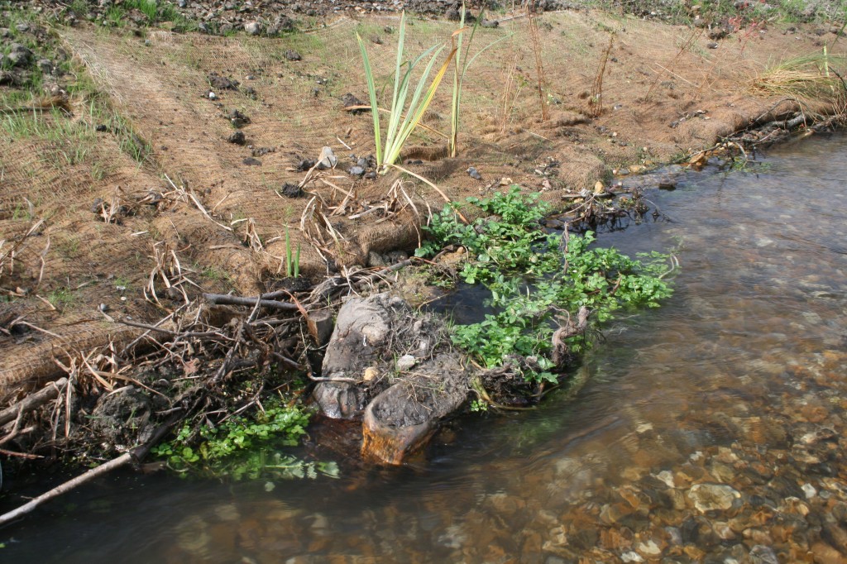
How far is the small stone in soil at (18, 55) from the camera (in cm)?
441.0
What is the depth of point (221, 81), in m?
4.97
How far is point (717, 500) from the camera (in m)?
2.48
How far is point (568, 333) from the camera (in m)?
3.19
